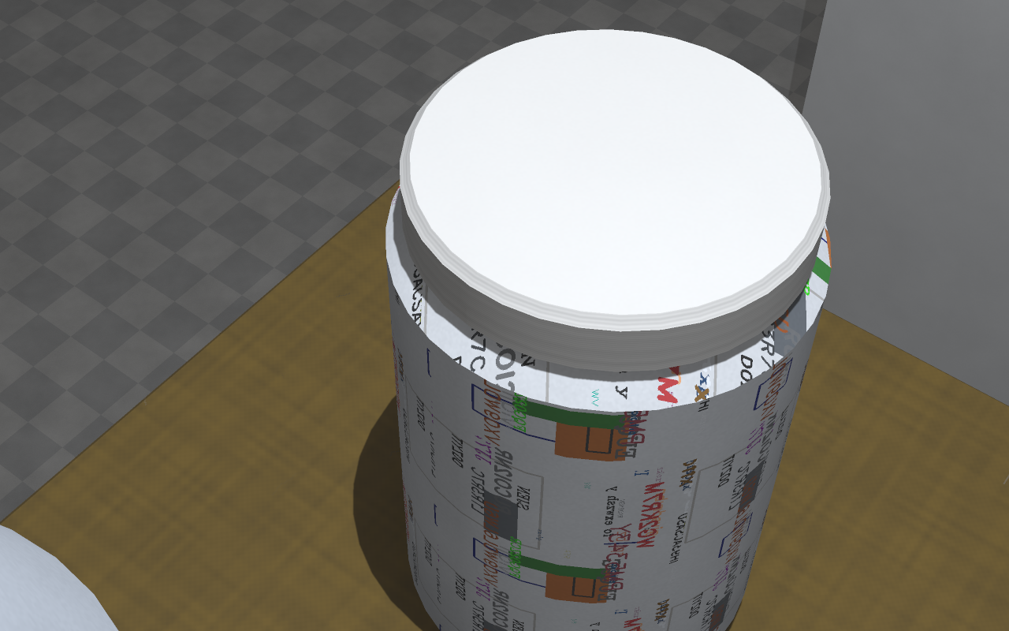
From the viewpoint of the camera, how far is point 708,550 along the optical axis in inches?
11.97

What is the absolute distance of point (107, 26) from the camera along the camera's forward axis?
5.306 ft

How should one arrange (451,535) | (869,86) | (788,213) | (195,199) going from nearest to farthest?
(788,213) < (451,535) < (869,86) < (195,199)

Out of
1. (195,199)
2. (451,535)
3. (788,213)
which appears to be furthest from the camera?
(195,199)

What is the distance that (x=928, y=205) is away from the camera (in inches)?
31.85

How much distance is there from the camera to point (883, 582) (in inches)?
14.52

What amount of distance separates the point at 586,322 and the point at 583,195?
0.096 ft

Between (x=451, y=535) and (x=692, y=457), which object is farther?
(x=451, y=535)

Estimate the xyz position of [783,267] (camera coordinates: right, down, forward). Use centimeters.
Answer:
(4.9, -0.8, 25.2)

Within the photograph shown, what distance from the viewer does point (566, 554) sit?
29.3 centimetres

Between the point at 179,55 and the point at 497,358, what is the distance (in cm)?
140.4

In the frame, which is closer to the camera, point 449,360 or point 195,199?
point 449,360

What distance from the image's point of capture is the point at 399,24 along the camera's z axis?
1625mm

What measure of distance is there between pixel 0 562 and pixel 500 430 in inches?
5.50

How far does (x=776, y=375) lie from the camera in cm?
26.7

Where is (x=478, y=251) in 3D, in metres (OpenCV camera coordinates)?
(-0.005, -0.011, 0.253)

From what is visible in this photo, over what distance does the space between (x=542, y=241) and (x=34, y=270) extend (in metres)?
1.21

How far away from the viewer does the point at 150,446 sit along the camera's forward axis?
0.39 metres

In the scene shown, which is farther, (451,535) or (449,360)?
(451,535)

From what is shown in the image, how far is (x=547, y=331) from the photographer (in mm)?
248

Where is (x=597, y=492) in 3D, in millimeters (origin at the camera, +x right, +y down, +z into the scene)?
(18, 34, 275)
